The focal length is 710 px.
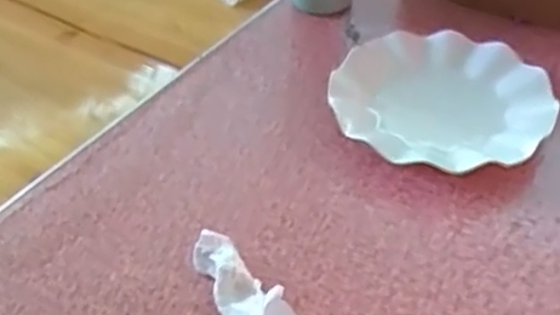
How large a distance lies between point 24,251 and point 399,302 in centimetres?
28.1

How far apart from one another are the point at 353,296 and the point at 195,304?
0.110 m

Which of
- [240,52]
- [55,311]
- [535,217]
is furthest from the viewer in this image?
[240,52]

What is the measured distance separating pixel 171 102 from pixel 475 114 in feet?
0.878

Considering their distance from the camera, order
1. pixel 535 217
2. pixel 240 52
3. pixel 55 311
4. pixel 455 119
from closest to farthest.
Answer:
pixel 55 311 < pixel 535 217 < pixel 455 119 < pixel 240 52

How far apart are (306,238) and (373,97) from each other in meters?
0.160

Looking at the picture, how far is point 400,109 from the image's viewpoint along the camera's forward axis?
0.628m

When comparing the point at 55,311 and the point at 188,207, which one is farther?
the point at 188,207

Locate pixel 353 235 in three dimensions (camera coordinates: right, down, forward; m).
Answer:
(0.054, 0.059, 0.542)

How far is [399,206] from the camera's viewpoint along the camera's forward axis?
56.3cm

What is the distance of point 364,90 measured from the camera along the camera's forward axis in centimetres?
64.1

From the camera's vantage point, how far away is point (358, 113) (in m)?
0.620

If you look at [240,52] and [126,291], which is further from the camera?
[240,52]

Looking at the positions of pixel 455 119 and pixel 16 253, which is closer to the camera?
pixel 16 253

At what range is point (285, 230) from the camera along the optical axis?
546 millimetres

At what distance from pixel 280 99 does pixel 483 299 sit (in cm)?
25.7

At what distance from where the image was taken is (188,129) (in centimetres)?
62.6

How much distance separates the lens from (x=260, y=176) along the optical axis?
586 millimetres

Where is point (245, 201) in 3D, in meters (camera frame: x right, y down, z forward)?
(-0.028, 0.035, 0.566)

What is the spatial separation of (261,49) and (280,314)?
33.0cm

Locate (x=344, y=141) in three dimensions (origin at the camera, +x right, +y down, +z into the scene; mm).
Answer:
(54, -14, 615)

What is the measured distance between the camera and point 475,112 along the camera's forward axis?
63.0cm

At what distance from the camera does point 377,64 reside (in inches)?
26.13
